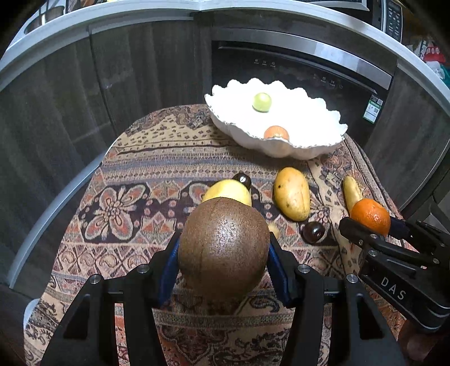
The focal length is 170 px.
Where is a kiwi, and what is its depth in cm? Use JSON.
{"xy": [225, 236], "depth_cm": 8.6}
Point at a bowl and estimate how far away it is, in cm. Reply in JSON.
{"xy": [314, 130], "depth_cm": 32.6}
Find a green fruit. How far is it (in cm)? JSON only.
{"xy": [261, 100], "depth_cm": 35.5}
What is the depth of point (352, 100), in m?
0.35
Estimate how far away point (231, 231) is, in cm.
8.7
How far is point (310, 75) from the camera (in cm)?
37.7
